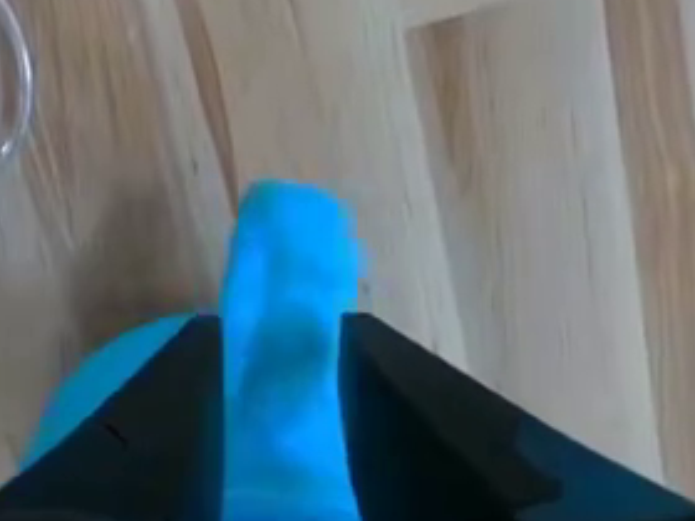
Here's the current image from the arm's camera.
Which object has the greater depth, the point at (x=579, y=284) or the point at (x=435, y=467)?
The point at (x=579, y=284)
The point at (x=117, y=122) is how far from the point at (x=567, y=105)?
100 millimeters
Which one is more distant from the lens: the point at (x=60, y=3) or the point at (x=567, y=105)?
The point at (x=567, y=105)
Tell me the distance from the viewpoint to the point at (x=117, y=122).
173 millimeters
